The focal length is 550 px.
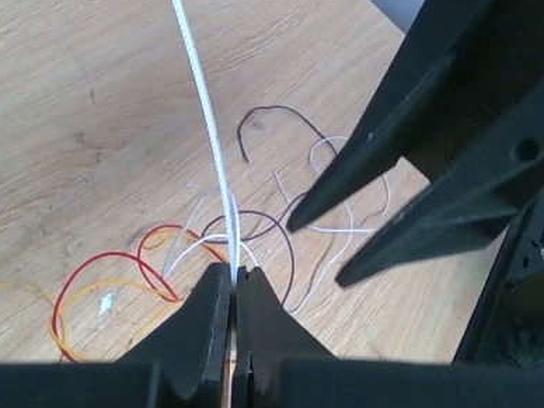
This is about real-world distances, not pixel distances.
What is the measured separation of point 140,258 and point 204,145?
123 mm

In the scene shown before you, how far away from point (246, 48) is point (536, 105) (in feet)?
1.287

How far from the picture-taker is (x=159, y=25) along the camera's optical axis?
1.660ft

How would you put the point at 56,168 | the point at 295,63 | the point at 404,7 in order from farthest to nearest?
1. the point at 404,7
2. the point at 295,63
3. the point at 56,168

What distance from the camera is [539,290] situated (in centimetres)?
52.1

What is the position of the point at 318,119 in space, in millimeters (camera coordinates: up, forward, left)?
(84, 554, -46)

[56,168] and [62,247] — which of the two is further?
[56,168]

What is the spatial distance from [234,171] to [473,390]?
44.0 centimetres

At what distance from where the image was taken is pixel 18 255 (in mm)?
346

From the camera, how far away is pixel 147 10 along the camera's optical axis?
508mm

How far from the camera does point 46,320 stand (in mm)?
336

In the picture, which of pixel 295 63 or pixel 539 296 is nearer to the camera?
pixel 539 296

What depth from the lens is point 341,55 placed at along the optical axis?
0.623m

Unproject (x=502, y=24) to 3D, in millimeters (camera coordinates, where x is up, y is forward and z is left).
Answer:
(67, 214, -86)

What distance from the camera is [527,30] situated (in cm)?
20.8

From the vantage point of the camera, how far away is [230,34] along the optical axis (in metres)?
0.550

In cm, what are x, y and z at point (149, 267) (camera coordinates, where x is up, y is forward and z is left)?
(-4.5, 38.9, 8.9)

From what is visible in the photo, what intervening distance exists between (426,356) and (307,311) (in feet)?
0.399

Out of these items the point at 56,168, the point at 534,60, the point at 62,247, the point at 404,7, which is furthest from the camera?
the point at 404,7

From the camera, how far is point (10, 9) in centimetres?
43.2

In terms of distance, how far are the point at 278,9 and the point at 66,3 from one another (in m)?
0.236

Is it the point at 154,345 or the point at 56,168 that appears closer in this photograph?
the point at 154,345

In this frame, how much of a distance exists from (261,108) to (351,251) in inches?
6.19
